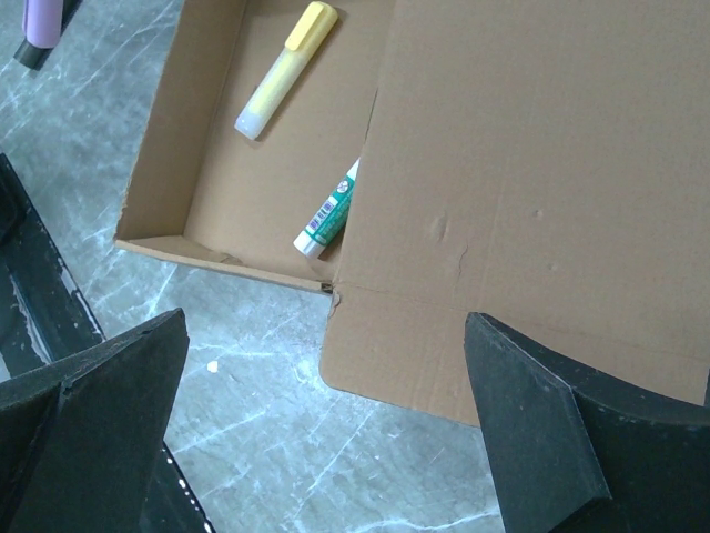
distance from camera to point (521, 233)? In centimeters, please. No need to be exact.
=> It's roughly 24 cm from the lens.
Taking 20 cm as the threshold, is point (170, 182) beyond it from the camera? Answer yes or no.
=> Yes.
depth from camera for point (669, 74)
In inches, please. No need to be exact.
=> Depth: 9 in.
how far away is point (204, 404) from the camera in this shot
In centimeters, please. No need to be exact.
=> It's about 36 cm away.
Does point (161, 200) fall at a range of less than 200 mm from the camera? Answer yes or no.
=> No.
